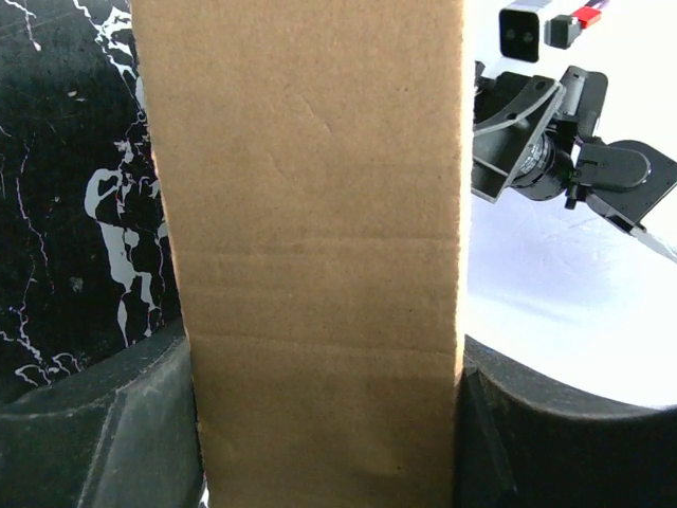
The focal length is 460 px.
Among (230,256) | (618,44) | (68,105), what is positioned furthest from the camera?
(618,44)

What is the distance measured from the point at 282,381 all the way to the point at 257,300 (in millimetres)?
19

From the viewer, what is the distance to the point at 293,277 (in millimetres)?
89

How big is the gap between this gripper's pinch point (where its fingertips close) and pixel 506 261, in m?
0.580

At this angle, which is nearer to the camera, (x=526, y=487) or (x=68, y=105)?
(x=526, y=487)

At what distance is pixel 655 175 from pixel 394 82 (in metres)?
0.420

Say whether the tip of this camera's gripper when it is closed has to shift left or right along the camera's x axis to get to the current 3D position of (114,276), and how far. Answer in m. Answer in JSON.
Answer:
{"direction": "left", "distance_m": 0.086}

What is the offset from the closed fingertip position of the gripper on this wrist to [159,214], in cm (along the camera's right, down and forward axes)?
(-7.4, -3.7, 5.5)

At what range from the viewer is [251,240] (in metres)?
0.088

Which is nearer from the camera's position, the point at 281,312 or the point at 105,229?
the point at 281,312

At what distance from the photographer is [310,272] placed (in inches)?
3.46

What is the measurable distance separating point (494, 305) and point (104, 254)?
0.618 metres

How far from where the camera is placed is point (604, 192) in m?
0.413

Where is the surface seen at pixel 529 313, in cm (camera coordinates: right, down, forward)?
(28.0, 8.8, 67.9)

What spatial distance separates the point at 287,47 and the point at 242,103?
1.2 cm

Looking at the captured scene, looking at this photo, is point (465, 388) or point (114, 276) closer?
point (465, 388)

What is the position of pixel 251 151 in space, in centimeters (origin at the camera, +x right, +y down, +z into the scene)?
(-1.6, -1.8, 8.2)

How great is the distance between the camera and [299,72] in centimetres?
7.6

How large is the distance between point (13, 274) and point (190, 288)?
0.095m

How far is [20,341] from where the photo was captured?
0.501ft

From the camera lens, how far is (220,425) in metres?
0.106

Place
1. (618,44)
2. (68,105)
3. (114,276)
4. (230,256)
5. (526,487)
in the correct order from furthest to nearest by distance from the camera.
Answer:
(618,44)
(114,276)
(68,105)
(230,256)
(526,487)

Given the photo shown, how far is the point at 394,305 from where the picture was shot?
88mm

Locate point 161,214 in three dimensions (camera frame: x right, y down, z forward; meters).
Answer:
(-0.080, -0.018, 0.205)

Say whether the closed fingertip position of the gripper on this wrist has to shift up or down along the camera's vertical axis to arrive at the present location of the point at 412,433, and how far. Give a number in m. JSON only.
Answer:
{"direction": "down", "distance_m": 0.019}

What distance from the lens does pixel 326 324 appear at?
0.091m

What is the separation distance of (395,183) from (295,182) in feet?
0.058
